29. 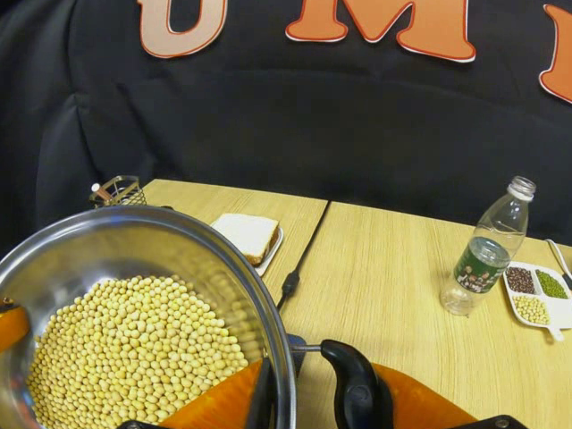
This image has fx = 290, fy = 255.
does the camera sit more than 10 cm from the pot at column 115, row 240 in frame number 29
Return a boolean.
True
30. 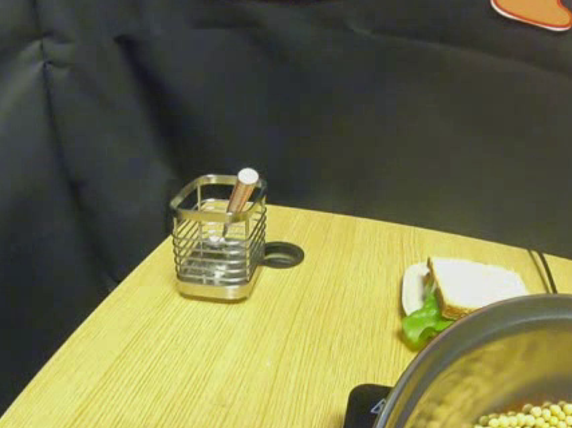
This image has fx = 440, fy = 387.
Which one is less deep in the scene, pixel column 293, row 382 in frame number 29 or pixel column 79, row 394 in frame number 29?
pixel column 293, row 382 in frame number 29
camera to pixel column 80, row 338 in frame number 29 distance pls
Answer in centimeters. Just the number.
17.4
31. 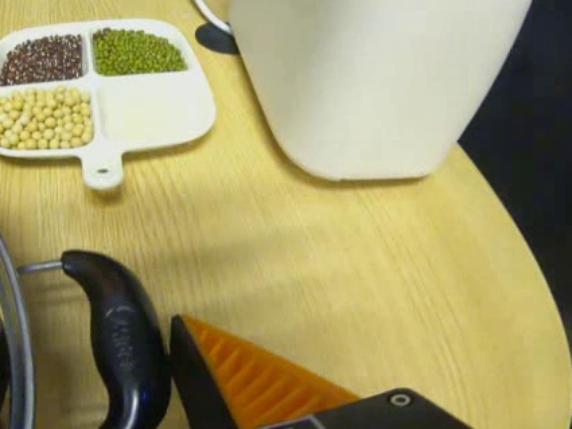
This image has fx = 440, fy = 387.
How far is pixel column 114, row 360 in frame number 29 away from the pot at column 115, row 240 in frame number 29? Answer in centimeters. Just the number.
11.0
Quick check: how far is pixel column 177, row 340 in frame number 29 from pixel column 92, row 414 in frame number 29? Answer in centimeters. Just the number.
10.0
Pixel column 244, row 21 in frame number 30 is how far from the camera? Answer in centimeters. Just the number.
53.8
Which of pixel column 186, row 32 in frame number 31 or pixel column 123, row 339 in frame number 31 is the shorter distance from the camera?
pixel column 123, row 339 in frame number 31
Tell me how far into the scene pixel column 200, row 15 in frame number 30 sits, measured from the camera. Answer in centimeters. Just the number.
54.5
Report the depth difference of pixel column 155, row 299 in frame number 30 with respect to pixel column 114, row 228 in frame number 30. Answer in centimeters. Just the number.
-28.1
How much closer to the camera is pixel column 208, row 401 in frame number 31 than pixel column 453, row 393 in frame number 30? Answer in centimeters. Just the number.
5.9
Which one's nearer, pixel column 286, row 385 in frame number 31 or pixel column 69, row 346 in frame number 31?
pixel column 286, row 385 in frame number 31
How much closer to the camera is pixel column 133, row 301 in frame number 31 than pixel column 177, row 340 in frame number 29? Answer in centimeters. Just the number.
4.7
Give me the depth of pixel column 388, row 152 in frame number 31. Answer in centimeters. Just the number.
26.8
